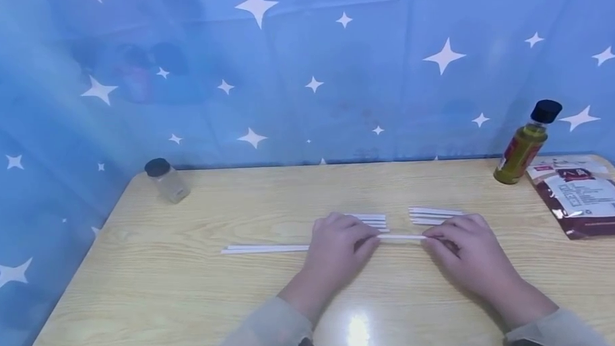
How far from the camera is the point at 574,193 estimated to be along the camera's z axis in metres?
0.55

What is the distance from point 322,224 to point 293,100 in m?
0.25

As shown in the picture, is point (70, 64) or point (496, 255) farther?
point (70, 64)

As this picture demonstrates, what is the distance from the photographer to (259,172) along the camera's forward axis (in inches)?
27.53

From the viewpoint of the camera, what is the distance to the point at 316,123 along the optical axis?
2.000 feet

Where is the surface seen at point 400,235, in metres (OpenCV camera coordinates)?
(0.159, 0.118, 0.543)

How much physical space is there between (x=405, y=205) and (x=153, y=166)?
1.587ft

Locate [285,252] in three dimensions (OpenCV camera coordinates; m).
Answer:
(-0.038, 0.153, 0.558)

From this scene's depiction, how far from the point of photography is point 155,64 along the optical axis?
1.784ft

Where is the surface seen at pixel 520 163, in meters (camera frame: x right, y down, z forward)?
(0.378, -0.019, 0.560)

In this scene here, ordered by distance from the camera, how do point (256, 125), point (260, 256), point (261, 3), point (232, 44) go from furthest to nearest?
1. point (256, 125)
2. point (260, 256)
3. point (232, 44)
4. point (261, 3)

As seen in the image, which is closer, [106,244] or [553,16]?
[553,16]

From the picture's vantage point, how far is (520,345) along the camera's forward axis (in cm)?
37.8

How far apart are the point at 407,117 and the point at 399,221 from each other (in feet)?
0.70

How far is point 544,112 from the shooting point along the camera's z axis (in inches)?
19.01

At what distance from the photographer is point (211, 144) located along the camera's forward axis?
0.67 meters

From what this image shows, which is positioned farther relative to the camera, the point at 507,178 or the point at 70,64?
the point at 507,178

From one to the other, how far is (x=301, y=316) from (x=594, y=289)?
16.33 inches

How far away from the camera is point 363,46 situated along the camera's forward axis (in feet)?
1.61

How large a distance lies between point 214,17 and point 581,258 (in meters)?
0.69

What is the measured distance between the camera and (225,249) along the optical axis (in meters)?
0.57

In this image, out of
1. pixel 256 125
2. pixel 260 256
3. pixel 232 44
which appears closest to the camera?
pixel 232 44

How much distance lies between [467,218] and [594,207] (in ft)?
0.77
